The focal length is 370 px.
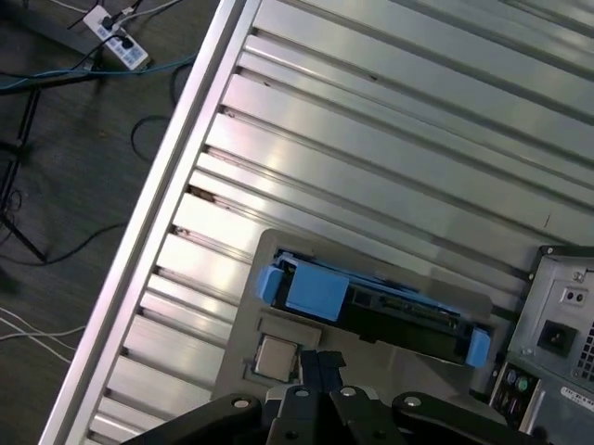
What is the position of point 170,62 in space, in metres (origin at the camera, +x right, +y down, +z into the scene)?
(-0.406, -0.537, 1.195)

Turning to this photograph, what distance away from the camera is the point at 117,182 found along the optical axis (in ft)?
3.854

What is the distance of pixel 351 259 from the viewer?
329 mm

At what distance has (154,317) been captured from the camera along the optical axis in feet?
1.109

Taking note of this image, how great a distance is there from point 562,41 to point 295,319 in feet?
1.189

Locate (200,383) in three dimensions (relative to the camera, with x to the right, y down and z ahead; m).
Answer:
(-0.085, 0.143, 0.333)

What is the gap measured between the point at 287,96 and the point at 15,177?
120.8 cm

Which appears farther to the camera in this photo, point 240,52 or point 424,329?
point 240,52

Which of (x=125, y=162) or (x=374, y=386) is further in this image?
(x=125, y=162)

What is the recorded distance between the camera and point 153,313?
0.338 m

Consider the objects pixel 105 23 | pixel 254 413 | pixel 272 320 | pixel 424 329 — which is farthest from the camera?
pixel 105 23

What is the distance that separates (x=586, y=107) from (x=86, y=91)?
1.302 metres

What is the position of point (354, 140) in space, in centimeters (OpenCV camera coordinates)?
(5.5, -8.0, 34.2)

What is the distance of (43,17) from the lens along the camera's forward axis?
3.678ft

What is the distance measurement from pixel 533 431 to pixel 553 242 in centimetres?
16.7

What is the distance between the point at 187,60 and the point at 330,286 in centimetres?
122.0

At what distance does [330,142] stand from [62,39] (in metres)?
1.194

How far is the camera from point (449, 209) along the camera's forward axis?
340 millimetres

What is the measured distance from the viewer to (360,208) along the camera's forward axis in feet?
1.117

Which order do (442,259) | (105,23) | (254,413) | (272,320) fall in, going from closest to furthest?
1. (254,413)
2. (272,320)
3. (442,259)
4. (105,23)

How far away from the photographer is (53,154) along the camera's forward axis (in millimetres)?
1168

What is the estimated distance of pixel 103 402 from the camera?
0.331m

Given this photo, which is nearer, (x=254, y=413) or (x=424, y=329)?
(x=254, y=413)
